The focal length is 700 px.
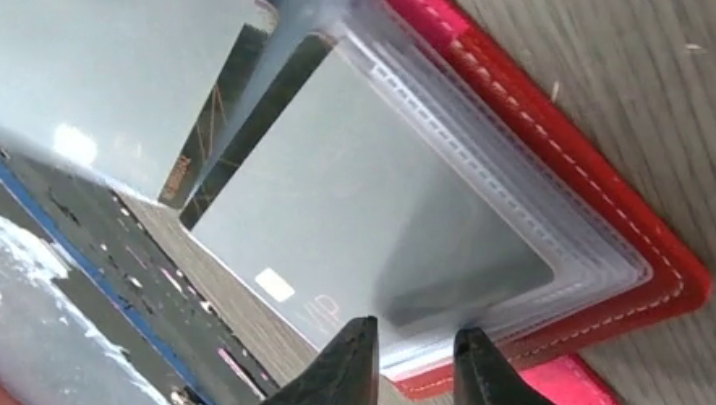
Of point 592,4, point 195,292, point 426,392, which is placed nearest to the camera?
point 592,4

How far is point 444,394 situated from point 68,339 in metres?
0.250

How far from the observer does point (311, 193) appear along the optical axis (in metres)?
0.133

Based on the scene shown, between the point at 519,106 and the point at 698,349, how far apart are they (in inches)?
2.21

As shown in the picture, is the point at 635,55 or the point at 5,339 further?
the point at 5,339

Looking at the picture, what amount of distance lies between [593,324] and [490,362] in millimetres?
23

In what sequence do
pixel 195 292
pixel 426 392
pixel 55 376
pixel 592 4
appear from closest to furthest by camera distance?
pixel 592 4
pixel 426 392
pixel 195 292
pixel 55 376

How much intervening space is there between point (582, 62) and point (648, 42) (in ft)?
0.033

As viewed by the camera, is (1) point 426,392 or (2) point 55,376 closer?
(1) point 426,392

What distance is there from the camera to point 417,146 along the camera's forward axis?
11.3 cm

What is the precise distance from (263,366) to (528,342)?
5.36 inches

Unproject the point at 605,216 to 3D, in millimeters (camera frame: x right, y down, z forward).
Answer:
(39, 2, 108)

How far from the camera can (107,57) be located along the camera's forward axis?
0.131 m

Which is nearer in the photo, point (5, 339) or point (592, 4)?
point (592, 4)

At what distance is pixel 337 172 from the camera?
12.6 centimetres

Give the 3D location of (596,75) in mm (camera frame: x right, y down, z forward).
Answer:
(34, -18, 97)

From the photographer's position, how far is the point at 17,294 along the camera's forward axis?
36.0cm

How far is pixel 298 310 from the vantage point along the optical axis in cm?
16.4

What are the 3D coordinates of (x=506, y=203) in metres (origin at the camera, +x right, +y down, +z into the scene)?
(0.024, 0.000, 0.110)

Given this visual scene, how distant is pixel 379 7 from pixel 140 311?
21.1 centimetres

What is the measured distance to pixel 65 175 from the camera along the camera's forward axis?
0.237 metres

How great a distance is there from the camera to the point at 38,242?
0.285 metres

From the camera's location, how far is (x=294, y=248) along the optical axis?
0.148 metres
